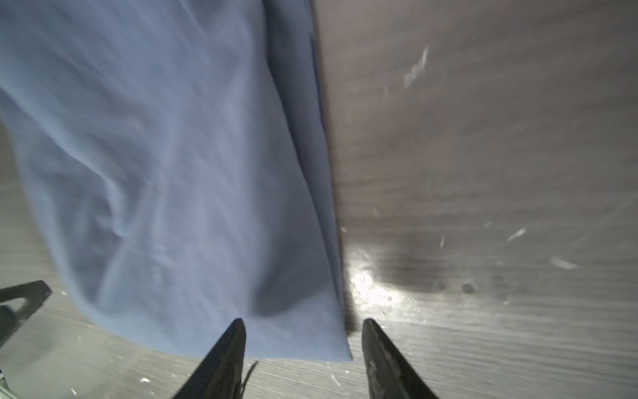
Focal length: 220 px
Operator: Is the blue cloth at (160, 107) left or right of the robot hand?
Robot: It's left for the blue cloth at (160, 107).
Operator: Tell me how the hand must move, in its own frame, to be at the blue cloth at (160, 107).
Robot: Shift 6.7 cm left, 7.7 cm up and 5.0 cm forward.
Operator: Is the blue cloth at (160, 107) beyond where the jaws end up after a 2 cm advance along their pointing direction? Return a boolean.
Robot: true
